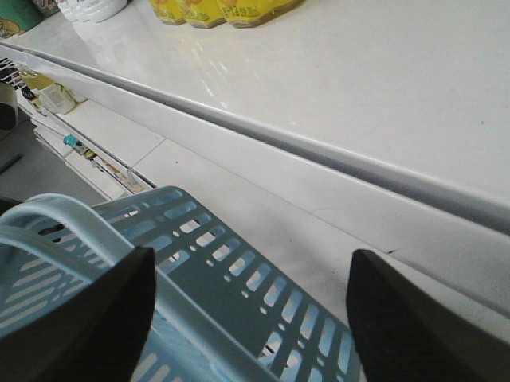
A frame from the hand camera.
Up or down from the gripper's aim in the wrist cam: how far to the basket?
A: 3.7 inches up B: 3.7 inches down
B
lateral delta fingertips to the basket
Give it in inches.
0.5 inches left
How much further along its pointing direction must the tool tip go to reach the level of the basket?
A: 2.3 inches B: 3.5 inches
B
